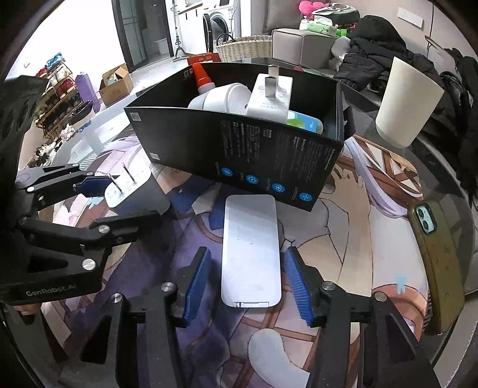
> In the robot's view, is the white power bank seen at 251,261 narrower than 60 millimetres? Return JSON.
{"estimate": true}
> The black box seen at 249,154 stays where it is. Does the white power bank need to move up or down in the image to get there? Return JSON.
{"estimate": "up"}
